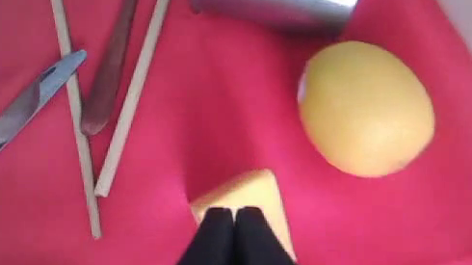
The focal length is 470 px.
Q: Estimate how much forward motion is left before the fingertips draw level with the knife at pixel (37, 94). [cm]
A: 15.4 centimetres.
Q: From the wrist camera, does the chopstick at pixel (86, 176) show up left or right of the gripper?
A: Left.
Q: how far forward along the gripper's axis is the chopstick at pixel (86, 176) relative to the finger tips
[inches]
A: 4.8 inches.
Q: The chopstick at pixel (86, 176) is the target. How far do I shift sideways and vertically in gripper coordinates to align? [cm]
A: 7.6 centimetres to the left, then 4.6 centimetres down.
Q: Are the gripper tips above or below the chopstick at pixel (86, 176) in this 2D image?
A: Below.
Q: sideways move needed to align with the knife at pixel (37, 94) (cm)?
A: 10.9 centimetres to the left.
